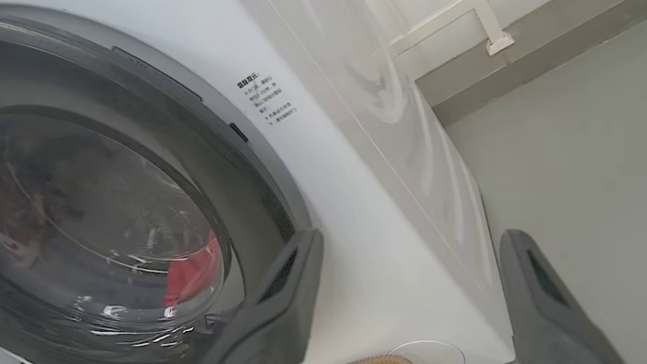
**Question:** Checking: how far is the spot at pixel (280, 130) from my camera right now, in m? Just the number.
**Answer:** 0.417

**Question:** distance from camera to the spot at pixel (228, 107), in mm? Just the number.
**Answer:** 403

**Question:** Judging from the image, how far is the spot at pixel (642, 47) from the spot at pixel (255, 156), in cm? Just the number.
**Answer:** 100.2

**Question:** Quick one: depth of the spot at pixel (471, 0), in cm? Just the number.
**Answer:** 118.6

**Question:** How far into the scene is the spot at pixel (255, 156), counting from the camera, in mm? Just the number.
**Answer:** 395

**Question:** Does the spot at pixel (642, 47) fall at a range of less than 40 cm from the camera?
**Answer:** no

